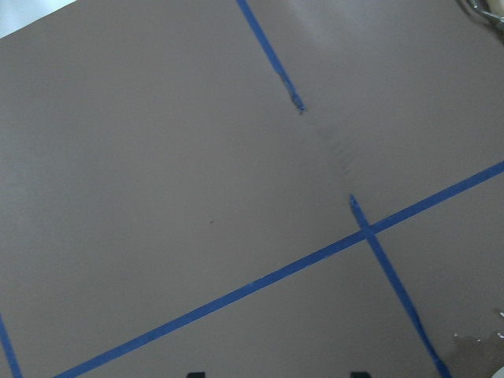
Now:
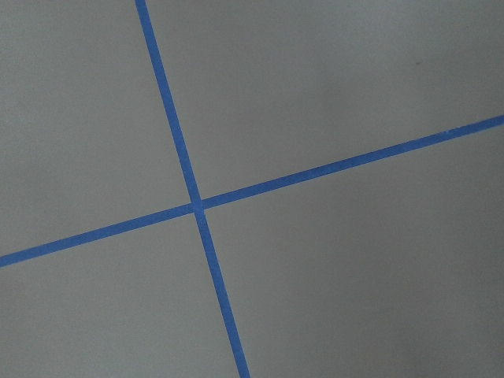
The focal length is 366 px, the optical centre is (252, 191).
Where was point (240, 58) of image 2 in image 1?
[49, 247]
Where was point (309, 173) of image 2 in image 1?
[122, 347]
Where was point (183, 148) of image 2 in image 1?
[7, 340]
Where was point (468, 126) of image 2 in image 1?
[271, 275]
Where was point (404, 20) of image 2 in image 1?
[194, 183]
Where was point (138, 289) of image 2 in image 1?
out of view
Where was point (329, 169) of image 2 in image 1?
[140, 341]
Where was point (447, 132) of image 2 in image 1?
[251, 284]
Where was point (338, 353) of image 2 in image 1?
out of view
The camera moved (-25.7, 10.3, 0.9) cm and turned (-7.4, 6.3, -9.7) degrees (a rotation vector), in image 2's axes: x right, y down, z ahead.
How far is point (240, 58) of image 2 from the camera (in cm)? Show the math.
In image 1: (49, 247)
Lens distortion: small
Corrected for the turn = (49, 247) rotated by (7.4, -6.3, 9.7) degrees = (-9, 161)
Parallax in x = -9 − 240 = -249 px
Pixels from centre = -9 − 252 = -261 px
Depth = (focal length × move right − pixels from centre × move ahead) / parallax = (366 × (-25.7) − (-261) × 0.9) / (-249) = (-9406.2 − (-234.9)) / (-249) = -9171.3 / (-249) = 36.8 cm
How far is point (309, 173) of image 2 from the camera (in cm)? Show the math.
In image 1: (122, 347)
Lens distortion: small
Corrected for the turn = (122, 347) rotated by (7.4, -6.3, 9.7) degrees = (60, 273)
Parallax in x = 60 − 309 = -249 px
Pixels from centre = 60 − 252 = -192 px
Depth = (focal length × move right − pixels from centre × move ahead) / parallax = (366 × (-25.7) − (-192) × 0.9) / (-249) = (-9406.2 − (-172.8)) / (-249) = -9233.4 / (-249) = 37.1 cm
